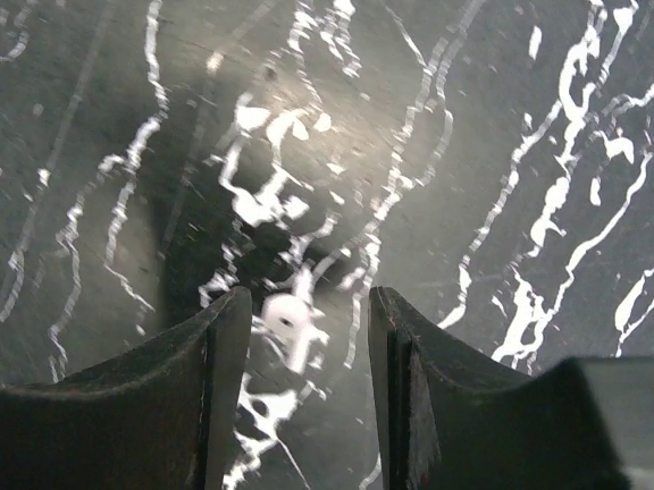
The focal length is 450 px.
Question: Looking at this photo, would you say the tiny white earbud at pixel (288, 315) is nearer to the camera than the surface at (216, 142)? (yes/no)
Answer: No

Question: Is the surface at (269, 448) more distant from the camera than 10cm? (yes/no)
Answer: Yes

